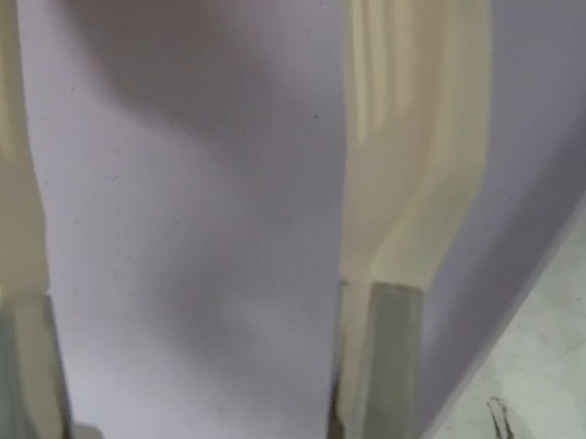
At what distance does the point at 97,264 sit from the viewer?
122 millimetres

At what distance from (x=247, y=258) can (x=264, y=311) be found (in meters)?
0.014

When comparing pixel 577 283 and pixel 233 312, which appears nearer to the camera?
pixel 233 312

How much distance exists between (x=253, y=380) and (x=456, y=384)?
0.051 meters

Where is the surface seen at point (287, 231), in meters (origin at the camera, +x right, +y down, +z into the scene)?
(-0.002, 0.002, 0.137)

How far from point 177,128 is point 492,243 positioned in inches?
3.54

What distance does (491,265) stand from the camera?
0.517 feet

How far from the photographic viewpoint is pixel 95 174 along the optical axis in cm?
11.8

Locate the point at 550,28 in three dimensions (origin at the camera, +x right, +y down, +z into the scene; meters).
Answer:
(0.066, -0.047, 0.150)

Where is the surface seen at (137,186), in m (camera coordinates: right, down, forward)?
(-0.036, -0.007, 0.122)

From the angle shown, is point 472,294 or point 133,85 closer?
point 133,85

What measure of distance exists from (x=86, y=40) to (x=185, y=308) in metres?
0.063

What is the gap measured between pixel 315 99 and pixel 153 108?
0.039 metres

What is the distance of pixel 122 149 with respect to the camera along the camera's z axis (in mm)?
119

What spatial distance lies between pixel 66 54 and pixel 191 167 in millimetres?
36

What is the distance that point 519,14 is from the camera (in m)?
0.146

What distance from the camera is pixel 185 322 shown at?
0.435ft

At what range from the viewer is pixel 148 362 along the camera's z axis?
132 millimetres

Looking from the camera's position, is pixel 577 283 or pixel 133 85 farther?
pixel 577 283

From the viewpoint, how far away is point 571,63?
0.155 metres

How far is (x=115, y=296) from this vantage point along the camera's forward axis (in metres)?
0.125
